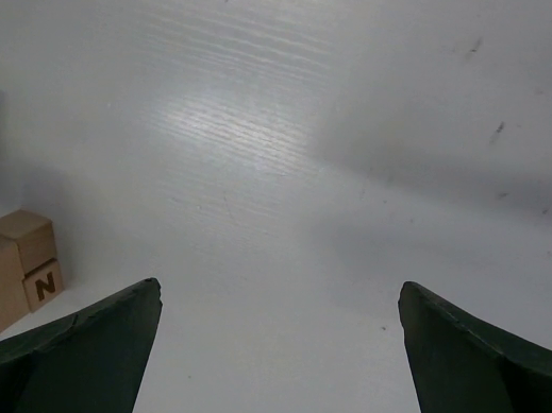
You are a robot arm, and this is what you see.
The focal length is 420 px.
Operator: Considering only width, is the lettered block located at (43,285) narrow enough to pass between fingers opened to 1.5 inches? Return a boolean.
Robot: true
Operator: Assuming the camera doesn't move, which way should the lettered block located at (43,285) be pushed sideways so it sits in the horizontal centre of the image?
Robot: right
